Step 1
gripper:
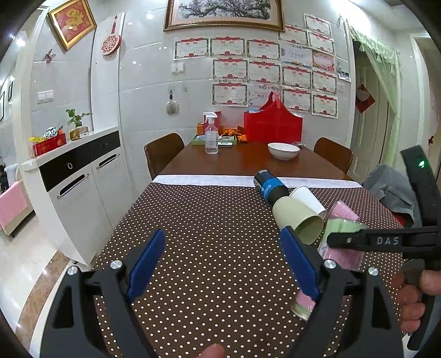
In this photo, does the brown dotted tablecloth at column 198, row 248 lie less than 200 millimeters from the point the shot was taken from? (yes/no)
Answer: no
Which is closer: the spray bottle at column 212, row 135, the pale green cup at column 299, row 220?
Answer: pale green cup
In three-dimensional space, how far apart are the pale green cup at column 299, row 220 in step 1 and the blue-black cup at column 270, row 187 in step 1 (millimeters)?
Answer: 153
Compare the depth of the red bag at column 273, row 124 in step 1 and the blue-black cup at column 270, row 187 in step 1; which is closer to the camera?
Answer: blue-black cup
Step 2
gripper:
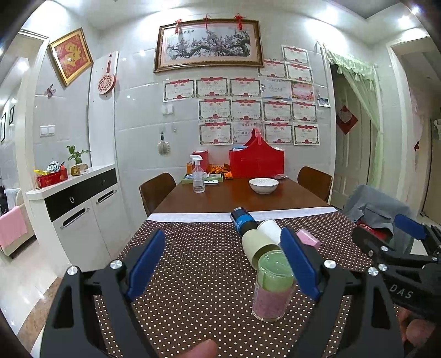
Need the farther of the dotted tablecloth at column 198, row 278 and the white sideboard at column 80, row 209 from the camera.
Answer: white sideboard
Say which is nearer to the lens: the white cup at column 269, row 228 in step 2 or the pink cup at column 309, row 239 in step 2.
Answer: pink cup
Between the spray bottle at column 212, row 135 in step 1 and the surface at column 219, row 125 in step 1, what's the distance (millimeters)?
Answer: 438
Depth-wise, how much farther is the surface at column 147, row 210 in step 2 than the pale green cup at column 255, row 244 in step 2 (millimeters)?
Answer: 485
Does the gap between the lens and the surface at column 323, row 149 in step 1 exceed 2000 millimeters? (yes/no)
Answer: no
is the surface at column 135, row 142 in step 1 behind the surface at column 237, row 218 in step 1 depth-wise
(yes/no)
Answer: yes
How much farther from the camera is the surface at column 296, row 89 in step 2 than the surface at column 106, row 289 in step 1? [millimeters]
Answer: 1192
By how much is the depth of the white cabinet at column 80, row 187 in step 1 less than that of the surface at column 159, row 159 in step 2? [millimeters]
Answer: 582
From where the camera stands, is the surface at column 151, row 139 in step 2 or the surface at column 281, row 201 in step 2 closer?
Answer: surface at column 281, row 201 in step 2
